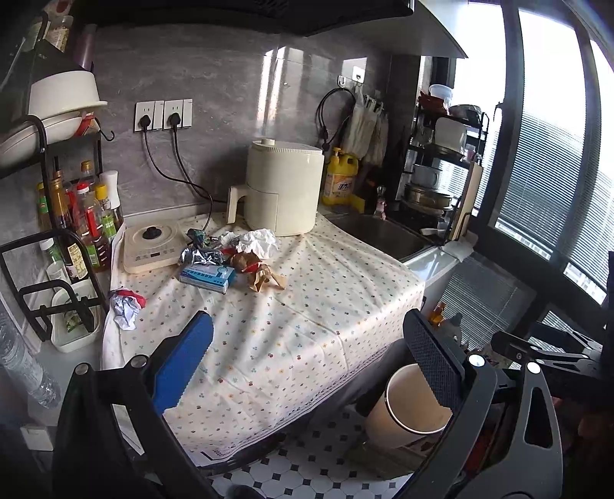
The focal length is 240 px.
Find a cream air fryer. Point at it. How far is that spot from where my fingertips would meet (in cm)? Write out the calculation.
Where the fingertips would meet: at (306, 307), depth ≈ 13.1 cm
Cream air fryer: at (282, 186), depth ≈ 60.1 cm
Forward = object depth - fingertip depth = 60.1 - 13.1 = 47.0 cm
Right of the fingertips ≈ -6.3 cm
Down from the fingertips ≈ -19.0 cm
Total distance = √(forward² + right² + down²) = √(47.0² + (-6.3)² + (-19.0)²) = 51.1 cm
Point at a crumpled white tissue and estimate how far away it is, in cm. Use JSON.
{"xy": [259, 240], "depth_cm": 55.1}
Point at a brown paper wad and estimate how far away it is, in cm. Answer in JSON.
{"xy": [261, 276], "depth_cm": 46.0}
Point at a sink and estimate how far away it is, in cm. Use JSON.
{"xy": [380, 234], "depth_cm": 96.1}
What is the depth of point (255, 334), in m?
0.368
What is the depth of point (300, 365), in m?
0.353
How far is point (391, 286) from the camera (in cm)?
53.5
